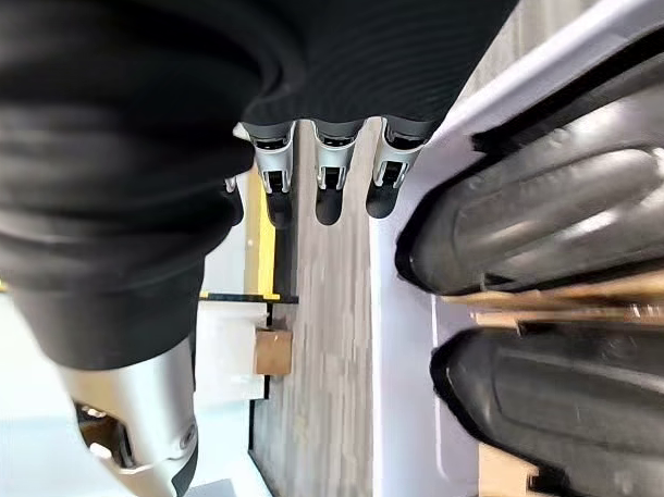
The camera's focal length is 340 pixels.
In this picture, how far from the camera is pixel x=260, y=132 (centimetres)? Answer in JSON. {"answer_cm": 12.4}
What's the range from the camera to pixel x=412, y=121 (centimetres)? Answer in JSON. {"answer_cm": 10.4}
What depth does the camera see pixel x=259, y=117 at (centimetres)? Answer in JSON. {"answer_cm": 9.1}
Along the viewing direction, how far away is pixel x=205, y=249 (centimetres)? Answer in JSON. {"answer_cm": 6.2}
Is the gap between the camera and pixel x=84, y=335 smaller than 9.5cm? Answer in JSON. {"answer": true}
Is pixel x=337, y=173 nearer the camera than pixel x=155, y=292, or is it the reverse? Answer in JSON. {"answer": "pixel x=155, y=292"}
